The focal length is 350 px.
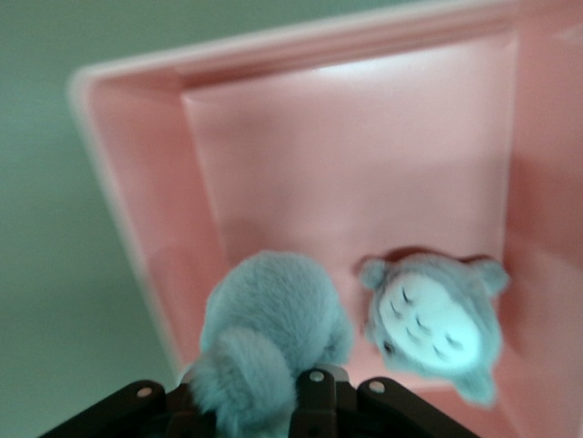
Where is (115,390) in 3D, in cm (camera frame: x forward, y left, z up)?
(36.7, 18.8, -17.8)

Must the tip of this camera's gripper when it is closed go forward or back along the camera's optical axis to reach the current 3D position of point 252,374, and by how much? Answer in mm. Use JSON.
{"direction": "back", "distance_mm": 49}

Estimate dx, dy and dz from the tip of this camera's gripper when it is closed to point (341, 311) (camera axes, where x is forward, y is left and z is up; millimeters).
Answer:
(2, -33, 17)

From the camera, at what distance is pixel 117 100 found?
0.174 metres

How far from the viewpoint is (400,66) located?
0.747ft

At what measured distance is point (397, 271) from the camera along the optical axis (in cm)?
25.0

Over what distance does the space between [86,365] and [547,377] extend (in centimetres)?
40.4

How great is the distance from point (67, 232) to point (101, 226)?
3.2 cm

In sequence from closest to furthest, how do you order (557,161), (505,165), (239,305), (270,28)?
1. (239,305)
2. (557,161)
3. (270,28)
4. (505,165)

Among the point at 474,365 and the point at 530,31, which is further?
the point at 474,365

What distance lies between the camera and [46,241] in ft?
0.982

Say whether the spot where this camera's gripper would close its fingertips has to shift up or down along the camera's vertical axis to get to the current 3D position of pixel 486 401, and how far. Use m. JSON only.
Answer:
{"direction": "down", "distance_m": 0.062}

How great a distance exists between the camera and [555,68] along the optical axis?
0.187 meters

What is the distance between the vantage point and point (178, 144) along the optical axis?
235mm

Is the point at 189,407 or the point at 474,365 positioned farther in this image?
the point at 474,365

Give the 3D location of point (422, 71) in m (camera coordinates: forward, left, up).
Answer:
(0.228, -0.084, 0.097)

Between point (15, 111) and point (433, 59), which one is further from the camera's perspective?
point (15, 111)

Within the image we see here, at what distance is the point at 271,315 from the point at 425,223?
175mm

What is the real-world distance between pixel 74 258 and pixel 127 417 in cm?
25.4

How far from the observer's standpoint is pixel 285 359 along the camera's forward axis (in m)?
0.129

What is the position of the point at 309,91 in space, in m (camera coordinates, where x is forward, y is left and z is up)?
(0.238, -0.011, 0.087)

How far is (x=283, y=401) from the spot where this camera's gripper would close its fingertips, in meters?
0.052

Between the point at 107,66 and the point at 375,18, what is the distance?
181 mm

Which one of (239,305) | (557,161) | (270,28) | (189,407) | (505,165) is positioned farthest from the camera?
(505,165)

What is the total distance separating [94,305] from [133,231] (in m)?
0.191

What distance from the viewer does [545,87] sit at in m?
0.196

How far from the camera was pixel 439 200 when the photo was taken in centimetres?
26.3
